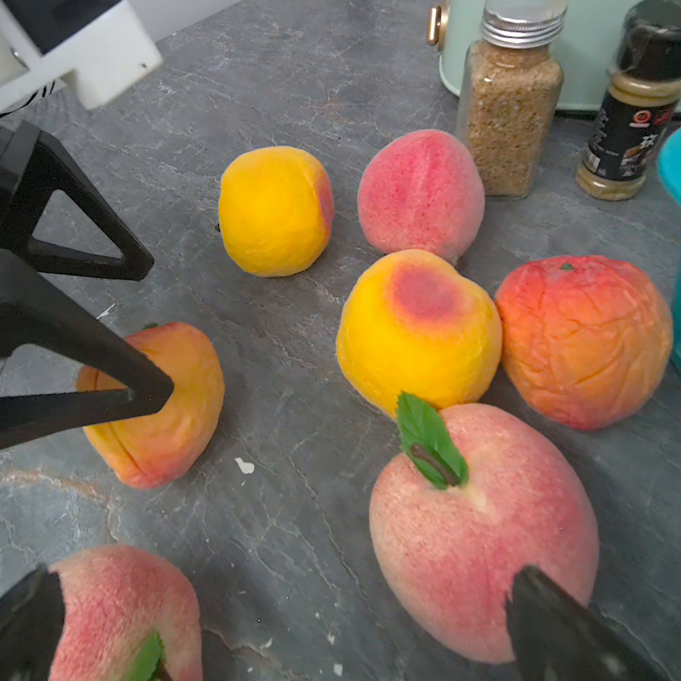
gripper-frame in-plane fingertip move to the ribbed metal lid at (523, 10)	Right 13 centimetres; up 10 centimetres.
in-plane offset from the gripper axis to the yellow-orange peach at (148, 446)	Left 6 centimetres; down 7 centimetres.
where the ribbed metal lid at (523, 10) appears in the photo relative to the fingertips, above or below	Above.
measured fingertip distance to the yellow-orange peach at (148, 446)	13 centimetres.
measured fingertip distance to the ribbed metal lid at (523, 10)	27 centimetres.
